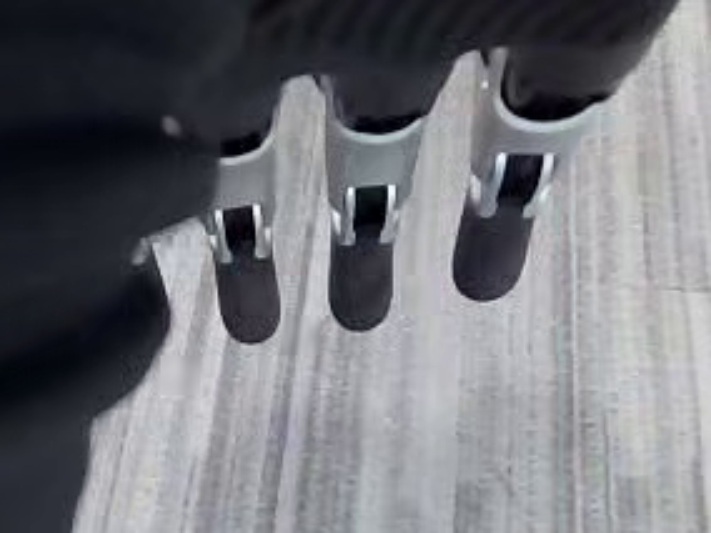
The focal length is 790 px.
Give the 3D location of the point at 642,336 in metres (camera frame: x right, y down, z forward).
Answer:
(0.228, 0.062, 0.701)

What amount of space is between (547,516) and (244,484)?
228 millimetres

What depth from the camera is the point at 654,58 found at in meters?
0.893

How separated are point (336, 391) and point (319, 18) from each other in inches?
23.03

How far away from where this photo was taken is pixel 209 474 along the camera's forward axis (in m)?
0.599

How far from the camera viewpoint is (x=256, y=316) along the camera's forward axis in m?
0.192

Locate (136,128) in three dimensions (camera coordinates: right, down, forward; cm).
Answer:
(-1.7, -1.1, 6.4)

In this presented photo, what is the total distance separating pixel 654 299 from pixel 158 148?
70.8cm

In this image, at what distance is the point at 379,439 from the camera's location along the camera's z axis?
2.065 ft

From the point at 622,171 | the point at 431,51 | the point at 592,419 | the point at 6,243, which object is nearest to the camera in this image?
the point at 6,243

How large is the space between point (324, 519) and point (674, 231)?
400 millimetres

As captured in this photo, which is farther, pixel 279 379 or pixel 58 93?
pixel 279 379

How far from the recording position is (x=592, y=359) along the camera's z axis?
68.6 cm

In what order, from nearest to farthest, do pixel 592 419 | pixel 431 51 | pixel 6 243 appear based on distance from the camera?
pixel 6 243
pixel 431 51
pixel 592 419

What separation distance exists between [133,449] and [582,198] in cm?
45.7

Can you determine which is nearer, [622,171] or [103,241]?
[103,241]

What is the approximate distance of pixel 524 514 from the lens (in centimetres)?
60.4

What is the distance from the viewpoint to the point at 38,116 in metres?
0.057

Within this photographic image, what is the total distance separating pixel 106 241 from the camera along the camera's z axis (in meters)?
0.063

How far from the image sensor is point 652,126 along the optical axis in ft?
2.752

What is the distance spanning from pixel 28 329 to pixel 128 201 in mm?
13

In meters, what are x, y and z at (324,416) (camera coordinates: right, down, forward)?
(-0.023, 0.120, 0.637)

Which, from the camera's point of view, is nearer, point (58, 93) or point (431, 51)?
point (58, 93)
